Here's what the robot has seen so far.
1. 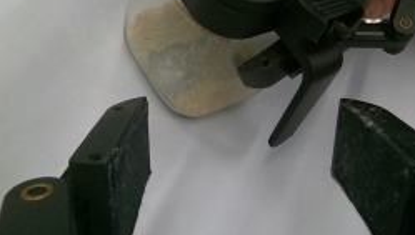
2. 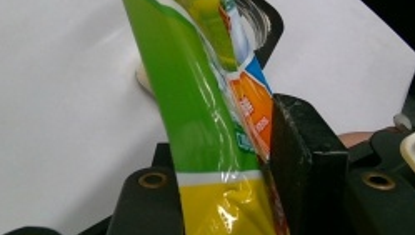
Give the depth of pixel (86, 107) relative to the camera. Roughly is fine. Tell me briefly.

It's roughly 0.26 meters from the lens.

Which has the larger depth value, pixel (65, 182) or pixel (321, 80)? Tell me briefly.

Pixel (321, 80) is farther.

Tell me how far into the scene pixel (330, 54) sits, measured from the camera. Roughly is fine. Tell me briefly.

Maybe 0.40 meters.

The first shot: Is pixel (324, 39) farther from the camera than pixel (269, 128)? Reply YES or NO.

NO

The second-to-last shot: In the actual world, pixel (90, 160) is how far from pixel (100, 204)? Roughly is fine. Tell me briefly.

I get 0.01 meters.

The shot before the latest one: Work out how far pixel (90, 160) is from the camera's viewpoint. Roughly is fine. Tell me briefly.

I'd estimate 0.07 meters.

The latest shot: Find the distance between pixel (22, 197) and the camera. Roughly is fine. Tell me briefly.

The camera is 0.22 meters from pixel (22, 197).

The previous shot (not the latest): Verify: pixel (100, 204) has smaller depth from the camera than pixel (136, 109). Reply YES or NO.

YES

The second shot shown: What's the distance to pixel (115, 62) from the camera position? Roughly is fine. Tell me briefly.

About 0.28 meters.

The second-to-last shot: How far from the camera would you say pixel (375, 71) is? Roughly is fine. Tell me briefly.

The depth is 0.26 meters.

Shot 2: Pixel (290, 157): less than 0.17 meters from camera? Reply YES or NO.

YES

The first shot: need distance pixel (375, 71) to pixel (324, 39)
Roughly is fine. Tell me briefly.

Approximately 0.14 meters.

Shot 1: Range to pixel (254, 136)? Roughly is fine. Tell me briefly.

Close to 0.20 meters.

